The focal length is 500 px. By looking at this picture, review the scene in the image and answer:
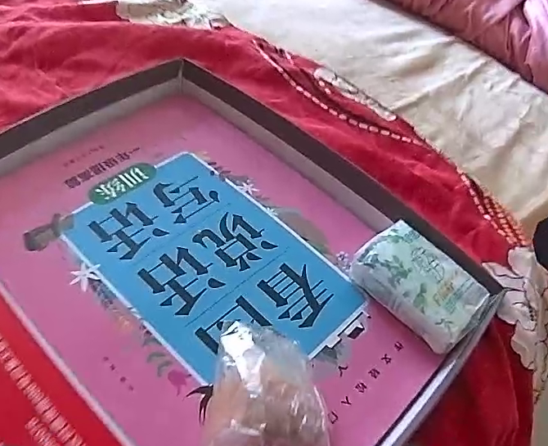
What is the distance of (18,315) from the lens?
171 millimetres

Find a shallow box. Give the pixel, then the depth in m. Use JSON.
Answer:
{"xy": [368, 289], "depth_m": 0.298}

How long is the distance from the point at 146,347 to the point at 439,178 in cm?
26.0

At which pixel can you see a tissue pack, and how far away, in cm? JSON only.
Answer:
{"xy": [422, 288], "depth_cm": 28.1}

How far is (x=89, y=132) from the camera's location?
0.355 meters

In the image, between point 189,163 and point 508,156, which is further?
point 508,156

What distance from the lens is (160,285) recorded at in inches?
11.01

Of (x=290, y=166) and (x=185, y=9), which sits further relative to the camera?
(x=185, y=9)

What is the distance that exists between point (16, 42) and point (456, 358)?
1.512 ft

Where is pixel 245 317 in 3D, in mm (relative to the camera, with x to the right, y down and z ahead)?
(-16, 52, 277)

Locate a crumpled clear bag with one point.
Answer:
[267, 411]

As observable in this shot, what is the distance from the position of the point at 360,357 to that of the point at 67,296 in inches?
6.68

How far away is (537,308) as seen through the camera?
33.7 centimetres

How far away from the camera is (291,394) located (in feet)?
0.683

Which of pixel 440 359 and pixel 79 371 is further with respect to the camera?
pixel 440 359

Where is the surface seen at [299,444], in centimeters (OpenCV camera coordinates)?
(1.2, 9.3, 19.7)

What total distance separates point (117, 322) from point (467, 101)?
441 mm

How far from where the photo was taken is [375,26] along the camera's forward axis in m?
0.601

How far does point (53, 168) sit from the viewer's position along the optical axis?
32.4 centimetres

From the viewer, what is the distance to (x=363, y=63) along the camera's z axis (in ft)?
1.691
